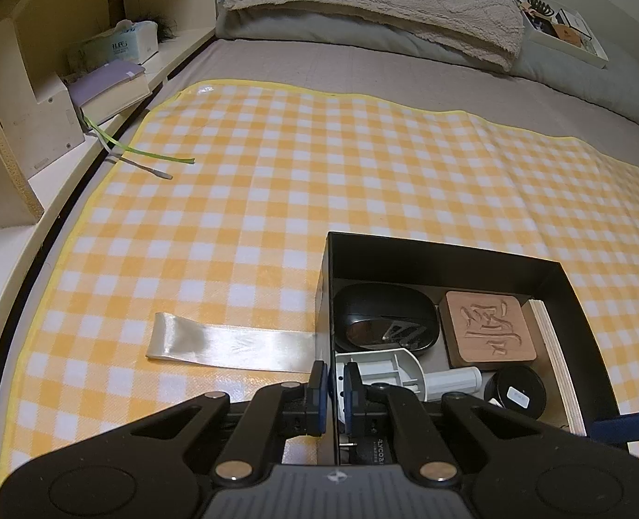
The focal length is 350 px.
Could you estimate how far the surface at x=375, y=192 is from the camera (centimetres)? 36.2
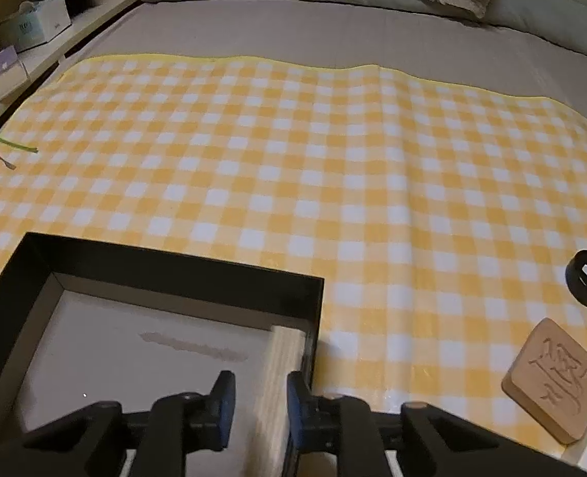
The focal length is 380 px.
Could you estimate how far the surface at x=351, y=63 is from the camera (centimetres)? 49.3
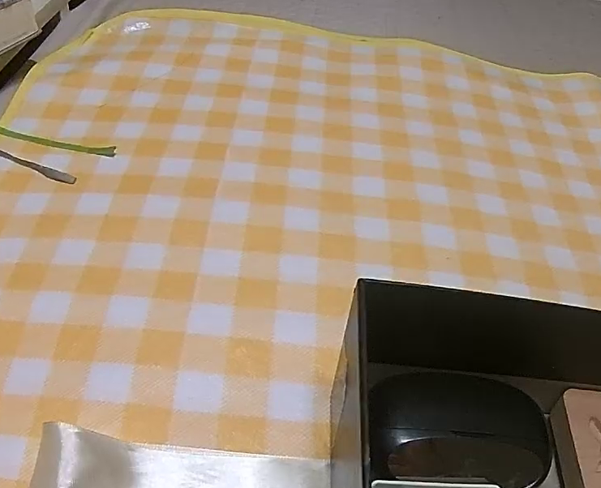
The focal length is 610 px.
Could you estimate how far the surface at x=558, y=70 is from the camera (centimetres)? 54.6
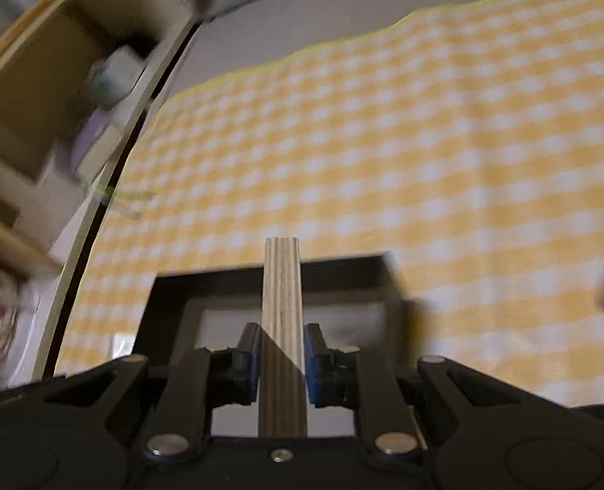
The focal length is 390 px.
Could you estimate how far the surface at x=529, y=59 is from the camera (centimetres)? 32.0
